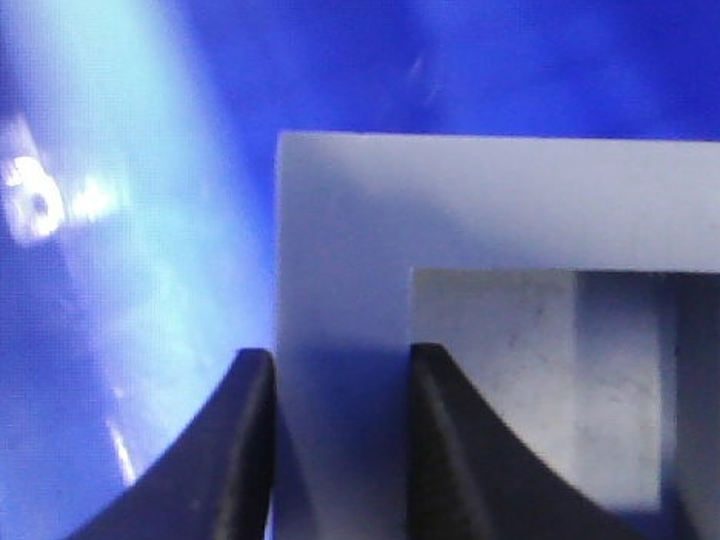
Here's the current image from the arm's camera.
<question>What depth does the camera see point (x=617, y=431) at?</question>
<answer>The camera is 0.127m from point (x=617, y=431).</answer>
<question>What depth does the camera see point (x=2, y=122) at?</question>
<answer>The camera is 0.259m from point (x=2, y=122).</answer>
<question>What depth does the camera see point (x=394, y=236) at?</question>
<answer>The camera is 0.109m from point (x=394, y=236).</answer>
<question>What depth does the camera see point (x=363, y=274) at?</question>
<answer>The camera is 0.109m from point (x=363, y=274).</answer>
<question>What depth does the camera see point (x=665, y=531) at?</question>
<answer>The camera is 0.127m from point (x=665, y=531).</answer>
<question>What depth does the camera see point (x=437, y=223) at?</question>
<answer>The camera is 0.109m from point (x=437, y=223).</answer>
